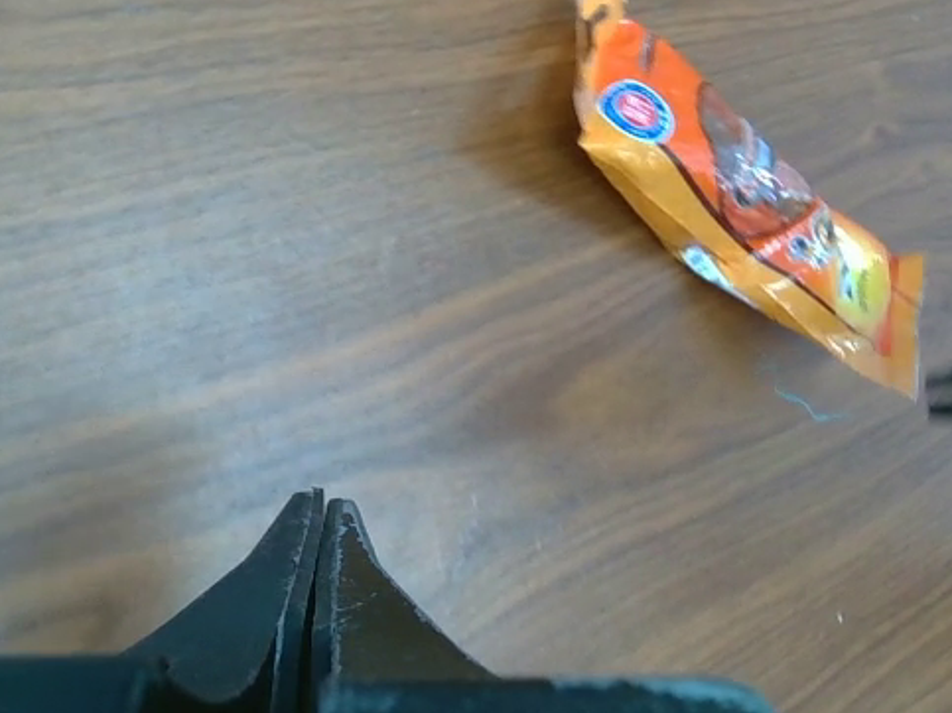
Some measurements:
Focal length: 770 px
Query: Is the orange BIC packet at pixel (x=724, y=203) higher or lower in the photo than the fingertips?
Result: higher
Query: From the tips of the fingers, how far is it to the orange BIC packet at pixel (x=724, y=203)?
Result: roughly 0.186 m
